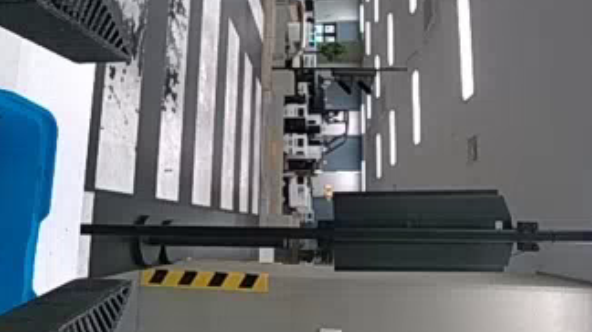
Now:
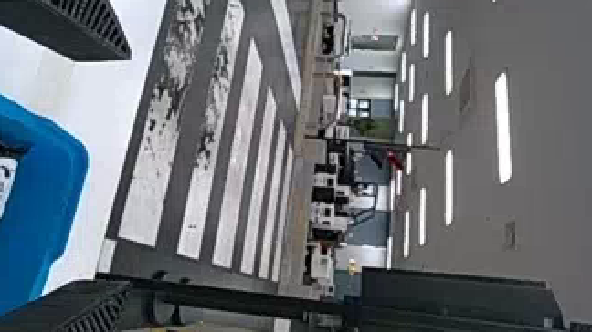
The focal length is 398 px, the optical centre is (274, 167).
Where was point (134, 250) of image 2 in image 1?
[113, 199]
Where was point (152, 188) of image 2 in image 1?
[122, 137]
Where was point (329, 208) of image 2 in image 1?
[302, 138]
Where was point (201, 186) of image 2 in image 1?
[172, 129]
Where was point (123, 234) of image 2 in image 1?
[100, 185]
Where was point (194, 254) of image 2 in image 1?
[173, 196]
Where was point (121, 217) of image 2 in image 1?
[96, 169]
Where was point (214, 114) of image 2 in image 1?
[176, 53]
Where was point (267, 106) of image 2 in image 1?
[230, 40]
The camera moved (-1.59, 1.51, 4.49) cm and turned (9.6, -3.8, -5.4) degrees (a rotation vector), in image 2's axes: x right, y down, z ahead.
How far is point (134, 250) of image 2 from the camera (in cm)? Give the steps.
In image 1: (113, 199)
Lens distortion: small
Corrected for the turn = (113, 199) rotated by (-9.6, 3.8, 5.4) degrees = (134, 252)
Parallax in y = 252 - 250 = 2 px, too small to triangulate
Depth by eye ≈ 210.1 cm
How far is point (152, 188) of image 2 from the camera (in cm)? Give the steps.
In image 1: (122, 137)
Lens distortion: small
Corrected for the turn = (122, 137) rotated by (-9.6, 3.8, 5.4) degrees = (152, 191)
Parallax in y = 191 - 188 = 3 px, too small to triangulate
Depth by eye ≈ 224.1 cm
